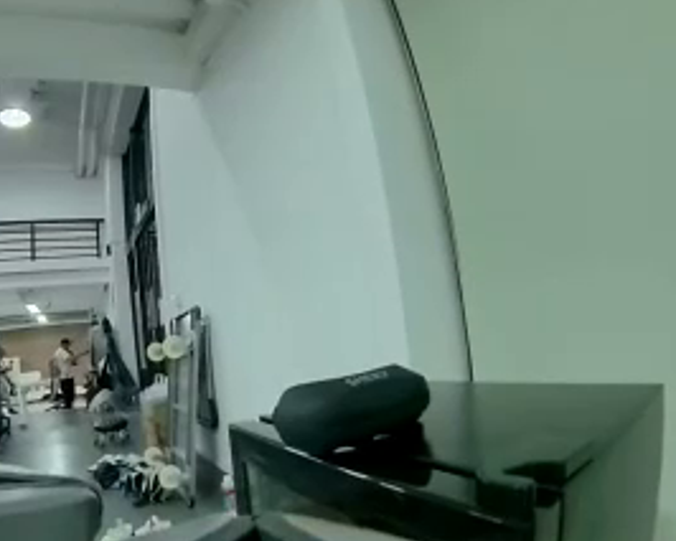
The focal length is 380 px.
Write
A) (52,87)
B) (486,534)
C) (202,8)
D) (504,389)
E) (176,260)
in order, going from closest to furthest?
(486,534) → (504,389) → (202,8) → (176,260) → (52,87)

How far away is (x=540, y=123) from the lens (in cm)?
87.3

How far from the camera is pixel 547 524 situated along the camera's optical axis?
17.1cm

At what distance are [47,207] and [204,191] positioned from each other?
21.288ft

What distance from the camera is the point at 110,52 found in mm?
1648

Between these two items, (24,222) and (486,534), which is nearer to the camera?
(486,534)

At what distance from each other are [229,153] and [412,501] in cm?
176.8

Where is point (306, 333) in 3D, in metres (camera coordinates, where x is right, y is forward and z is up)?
(-0.104, 1.294, -0.215)

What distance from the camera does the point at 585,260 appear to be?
0.803 meters

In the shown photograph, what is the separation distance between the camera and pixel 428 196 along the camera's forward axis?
1.070 metres

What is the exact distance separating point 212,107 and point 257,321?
1.181m

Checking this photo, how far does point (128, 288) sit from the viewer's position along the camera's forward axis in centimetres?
605.4

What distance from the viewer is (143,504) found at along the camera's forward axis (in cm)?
168.5

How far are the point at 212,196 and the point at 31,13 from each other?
1.357 meters

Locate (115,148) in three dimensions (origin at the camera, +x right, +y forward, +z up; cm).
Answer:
(-393.6, 620.0, 237.4)

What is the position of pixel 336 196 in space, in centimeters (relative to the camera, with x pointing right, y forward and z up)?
(-0.1, 115.2, 21.8)

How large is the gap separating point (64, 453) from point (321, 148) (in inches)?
139.85

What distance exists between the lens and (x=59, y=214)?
20.768 ft

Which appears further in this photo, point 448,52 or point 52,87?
point 52,87

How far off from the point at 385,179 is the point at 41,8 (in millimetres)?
1906

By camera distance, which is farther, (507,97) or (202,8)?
(202,8)

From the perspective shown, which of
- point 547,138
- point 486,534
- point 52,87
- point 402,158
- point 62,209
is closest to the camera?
point 486,534

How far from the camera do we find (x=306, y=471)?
0.997 ft
